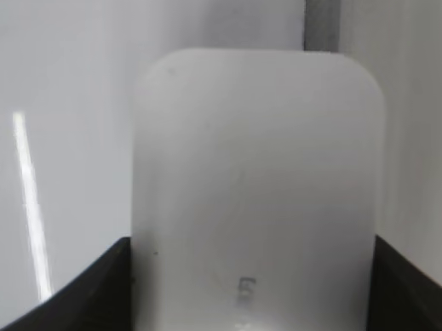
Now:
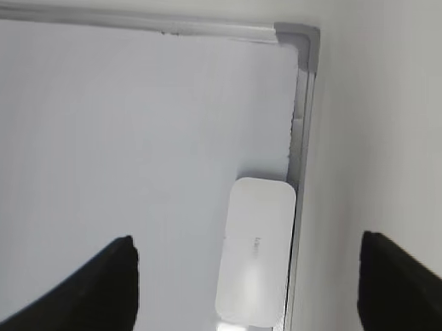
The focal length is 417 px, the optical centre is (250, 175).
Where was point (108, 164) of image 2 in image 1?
out of view
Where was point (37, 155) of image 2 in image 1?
out of view
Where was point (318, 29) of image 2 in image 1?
out of view
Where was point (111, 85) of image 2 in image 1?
out of view
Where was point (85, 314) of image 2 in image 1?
on the gripper
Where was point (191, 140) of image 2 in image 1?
out of view
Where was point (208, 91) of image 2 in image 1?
out of view
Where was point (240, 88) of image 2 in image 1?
out of view
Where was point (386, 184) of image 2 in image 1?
out of view
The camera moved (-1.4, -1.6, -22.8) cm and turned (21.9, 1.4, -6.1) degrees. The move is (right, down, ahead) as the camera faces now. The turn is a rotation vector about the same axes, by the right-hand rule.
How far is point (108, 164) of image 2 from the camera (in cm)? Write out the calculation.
In image 1: out of view, so can't triangulate
Depth ≈ 43.2 cm
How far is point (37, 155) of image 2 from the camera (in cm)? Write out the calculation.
In image 1: out of view, so can't triangulate
Depth ≈ 43.9 cm
